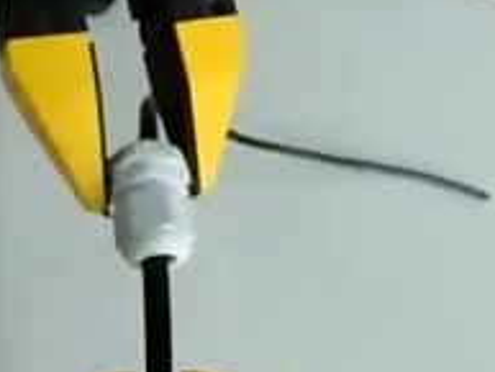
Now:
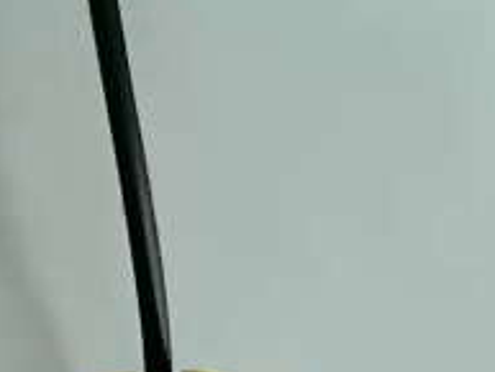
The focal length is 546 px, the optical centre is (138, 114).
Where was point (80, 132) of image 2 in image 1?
out of view
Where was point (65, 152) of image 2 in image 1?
out of view
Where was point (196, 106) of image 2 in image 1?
out of view
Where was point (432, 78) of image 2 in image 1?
out of view
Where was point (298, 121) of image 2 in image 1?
out of view
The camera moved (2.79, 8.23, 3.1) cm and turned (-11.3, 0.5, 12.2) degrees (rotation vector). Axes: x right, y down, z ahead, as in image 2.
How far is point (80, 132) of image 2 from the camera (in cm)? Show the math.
Same point in image 1: out of view, so can't triangulate
Depth ≈ 22.9 cm
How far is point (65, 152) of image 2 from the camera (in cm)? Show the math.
Same point in image 1: out of view, so can't triangulate
Depth ≈ 22.2 cm
